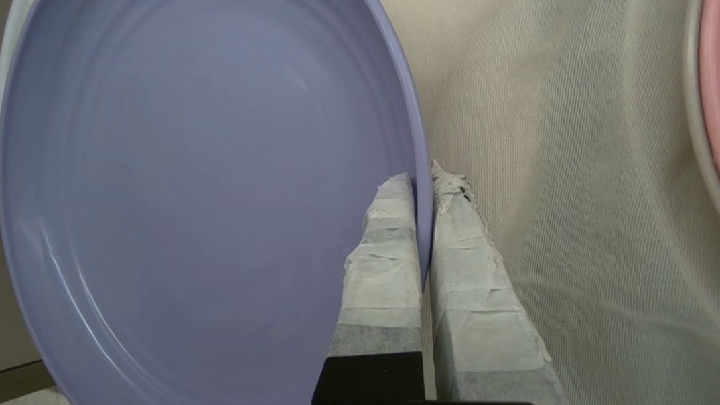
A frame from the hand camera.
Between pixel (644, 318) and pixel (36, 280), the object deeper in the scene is pixel (36, 280).
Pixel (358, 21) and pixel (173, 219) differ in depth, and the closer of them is pixel (358, 21).
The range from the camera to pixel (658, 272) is 124 millimetres.
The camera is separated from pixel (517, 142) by 141 millimetres.
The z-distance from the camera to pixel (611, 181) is 127 millimetres.
